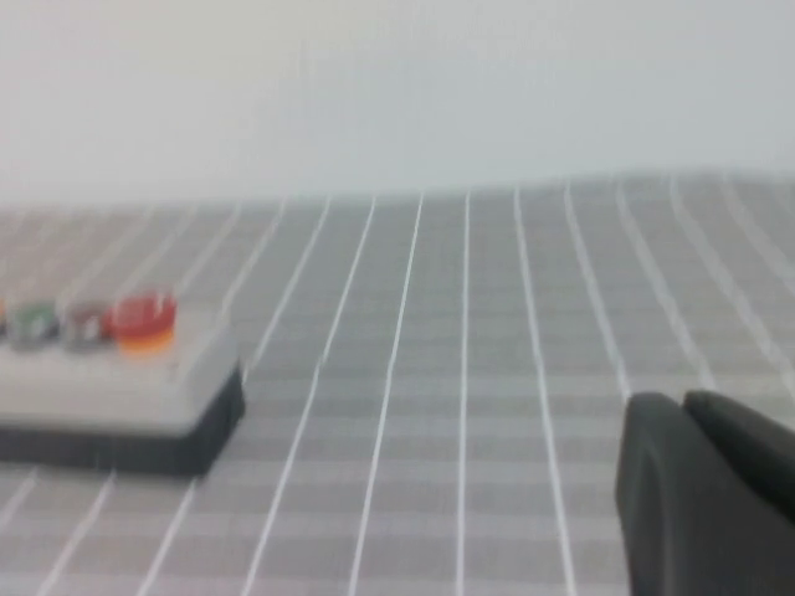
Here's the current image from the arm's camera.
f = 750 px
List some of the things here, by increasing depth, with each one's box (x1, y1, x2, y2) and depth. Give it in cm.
red round object: [107, 292, 176, 339]; 39.7 cm
green round object: [6, 302, 58, 346]; 41.5 cm

